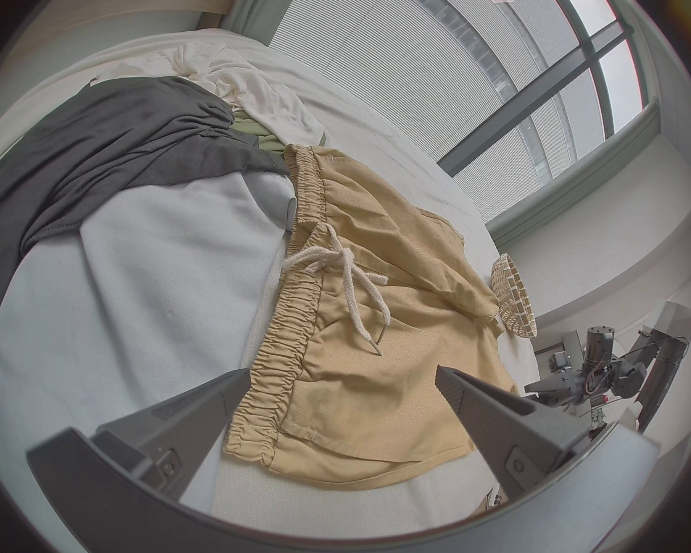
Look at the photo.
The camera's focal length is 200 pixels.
1. What depth does the camera see point 243,229 at?
about 5.5 in
2. What's the distance from my viewpoint to point 228,253?
about 5.0 in
3. Where along the depth axis is point 495,168, counting from the camera?
about 43.8 in
4. How far is point 268,228 from me, looking through this camera?
about 6.2 in
5. How far back from the lens is point 305,316?
about 5.5 in
6. What depth would a depth sensor at the camera report for point 467,409?
about 2.5 in
7. Roughly how far is point 305,316 from point 268,228 in the actual scene?
about 3.1 in
8. Give me the depth of point 384,357.
about 6.5 in
